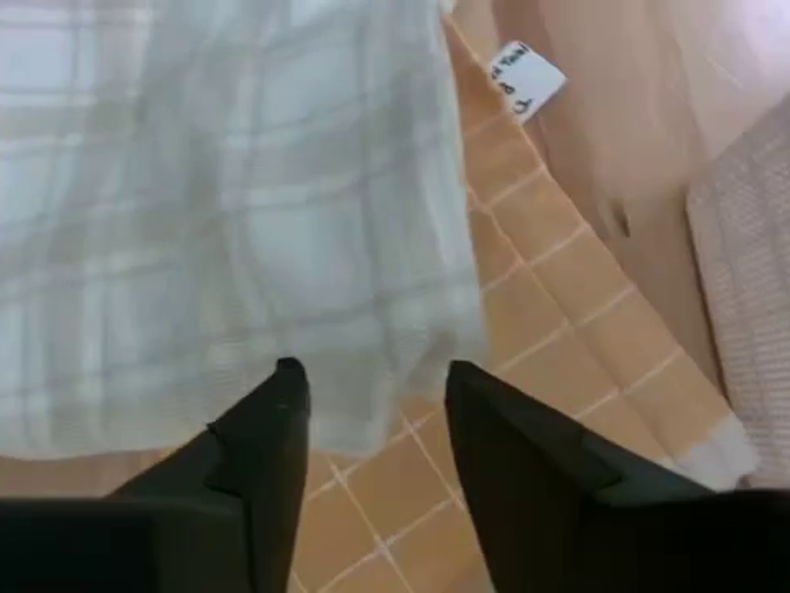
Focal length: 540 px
> Give me the in-plane correction for aiming the gripper at the small white label. I need it in meters.
0.084 m right, 0.065 m up
> how far ahead along the gripper direction is the small white label
I need it in meters.
0.200 m
